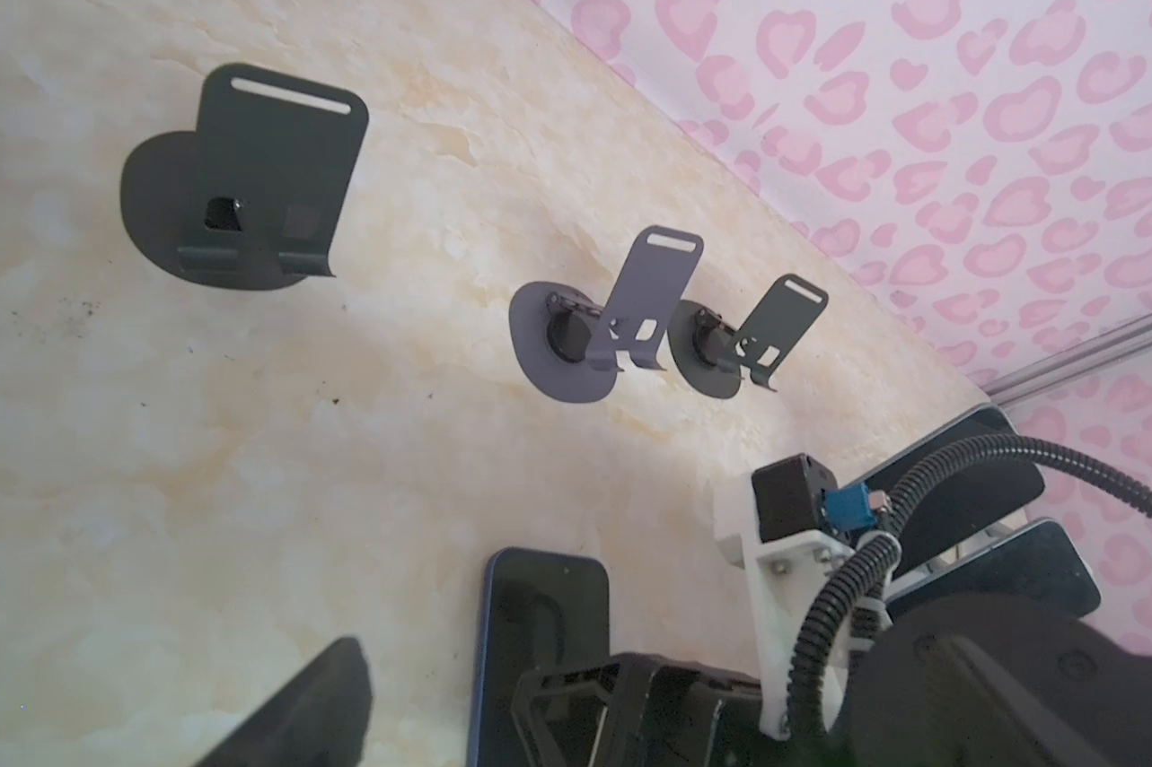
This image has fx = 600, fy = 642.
Q1. What's the minimum gripper opening that fits around the phone stand at x=233, y=189?
A1. Something like 0.104 m.

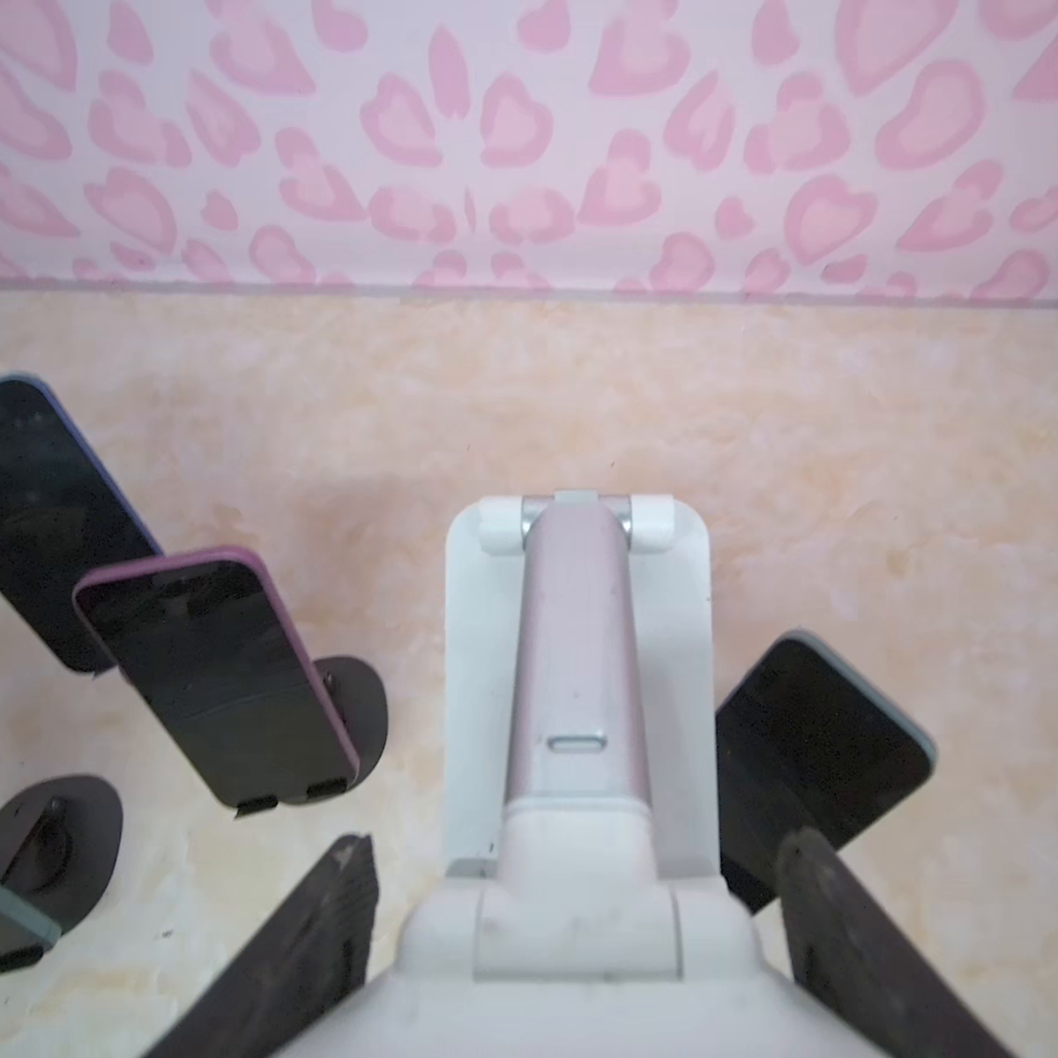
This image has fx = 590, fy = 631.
Q2. What's the minimum gripper opening that fits around the pink-edged phone?
A2. Something like 0.075 m.

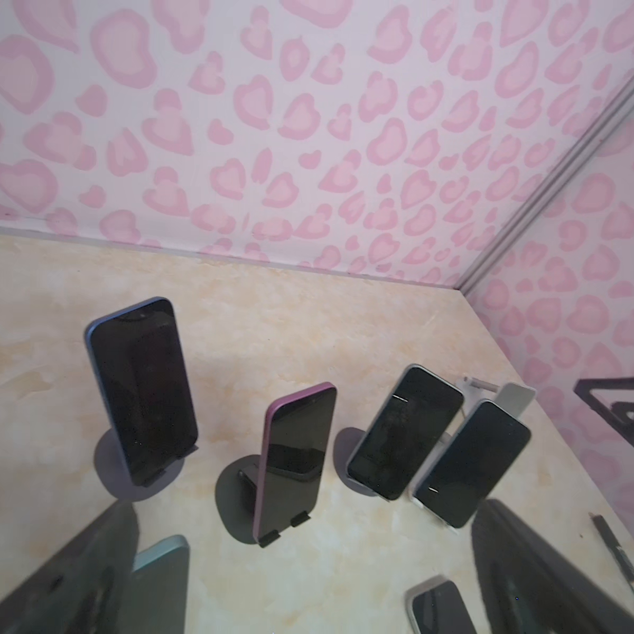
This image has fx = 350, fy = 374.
Q3. What's the minimum gripper opening that fits around the close phone at x=488, y=443?
A3. Something like 0.071 m.

